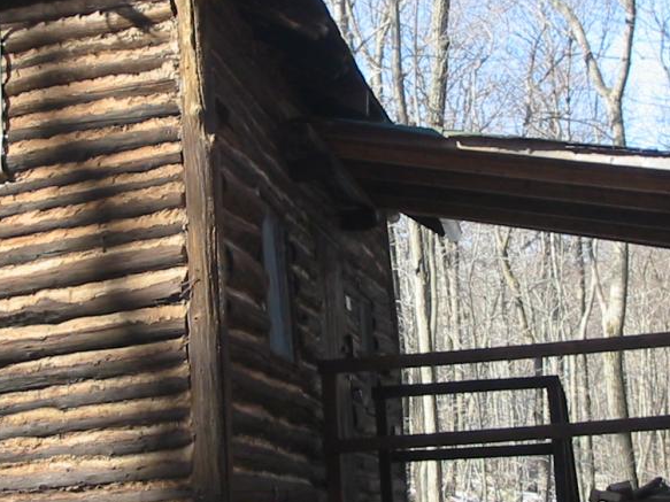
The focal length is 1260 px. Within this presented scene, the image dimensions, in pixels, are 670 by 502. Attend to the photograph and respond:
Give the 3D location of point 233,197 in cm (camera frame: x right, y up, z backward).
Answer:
(-69, 37, -855)

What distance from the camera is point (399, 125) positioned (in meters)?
10.3

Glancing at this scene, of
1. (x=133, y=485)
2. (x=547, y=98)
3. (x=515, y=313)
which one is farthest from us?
(x=515, y=313)

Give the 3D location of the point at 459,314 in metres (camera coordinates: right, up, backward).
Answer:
(3.28, -1.67, -33.76)

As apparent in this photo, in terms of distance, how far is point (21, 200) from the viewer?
835cm

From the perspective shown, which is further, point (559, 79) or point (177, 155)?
point (559, 79)

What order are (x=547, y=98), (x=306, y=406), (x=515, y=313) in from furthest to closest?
(x=515, y=313) > (x=547, y=98) > (x=306, y=406)

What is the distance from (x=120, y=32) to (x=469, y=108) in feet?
86.7

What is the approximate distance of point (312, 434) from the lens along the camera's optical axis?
10.3m

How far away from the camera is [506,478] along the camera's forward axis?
150ft

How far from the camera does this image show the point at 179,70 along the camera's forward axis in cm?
825

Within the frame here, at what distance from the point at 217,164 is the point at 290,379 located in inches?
87.5

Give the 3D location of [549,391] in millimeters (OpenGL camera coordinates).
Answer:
(1945, -1272, -11605)

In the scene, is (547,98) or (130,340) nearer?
(130,340)

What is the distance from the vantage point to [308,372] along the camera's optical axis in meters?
10.4

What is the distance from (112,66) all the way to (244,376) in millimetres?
2249

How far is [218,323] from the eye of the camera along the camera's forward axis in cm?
780

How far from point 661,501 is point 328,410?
2.64m

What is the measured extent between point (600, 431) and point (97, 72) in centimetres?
434

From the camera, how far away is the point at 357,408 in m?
12.2

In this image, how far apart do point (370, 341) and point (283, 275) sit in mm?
3698

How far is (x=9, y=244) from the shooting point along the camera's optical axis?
8.29 meters

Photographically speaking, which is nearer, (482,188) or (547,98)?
(482,188)
